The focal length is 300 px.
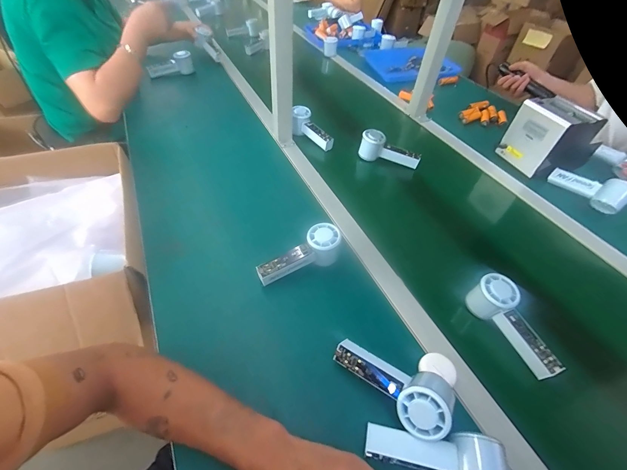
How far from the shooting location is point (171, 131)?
83.6 centimetres

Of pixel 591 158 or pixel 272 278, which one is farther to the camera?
pixel 591 158

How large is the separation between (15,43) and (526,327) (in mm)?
1278

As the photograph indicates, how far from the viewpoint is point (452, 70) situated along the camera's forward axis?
3.666 feet

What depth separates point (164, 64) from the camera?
104.2 centimetres

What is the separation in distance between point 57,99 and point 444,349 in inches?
46.62

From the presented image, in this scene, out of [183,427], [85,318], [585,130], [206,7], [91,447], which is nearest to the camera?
[183,427]

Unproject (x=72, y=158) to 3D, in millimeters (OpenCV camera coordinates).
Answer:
(-538, -170, 672)

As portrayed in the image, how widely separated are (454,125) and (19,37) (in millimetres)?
1190

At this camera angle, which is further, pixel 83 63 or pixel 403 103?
pixel 403 103

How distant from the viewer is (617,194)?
619mm

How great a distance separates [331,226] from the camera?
0.517m

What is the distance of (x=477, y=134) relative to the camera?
0.906 m

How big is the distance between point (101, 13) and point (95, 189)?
62.4 centimetres

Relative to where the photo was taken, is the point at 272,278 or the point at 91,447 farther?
the point at 91,447

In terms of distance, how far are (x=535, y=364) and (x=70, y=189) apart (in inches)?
36.84

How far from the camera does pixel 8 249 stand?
58.6 cm

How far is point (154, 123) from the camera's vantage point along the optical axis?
2.752 feet

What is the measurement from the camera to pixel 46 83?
0.846 meters

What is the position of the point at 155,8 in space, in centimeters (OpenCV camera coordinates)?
(-39.0, -56.2, 74.6)

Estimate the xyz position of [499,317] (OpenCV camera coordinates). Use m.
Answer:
(0.283, 0.125, 0.458)

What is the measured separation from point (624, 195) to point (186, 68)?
1.273m

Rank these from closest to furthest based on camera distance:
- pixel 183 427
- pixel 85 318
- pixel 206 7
pixel 183 427 < pixel 85 318 < pixel 206 7
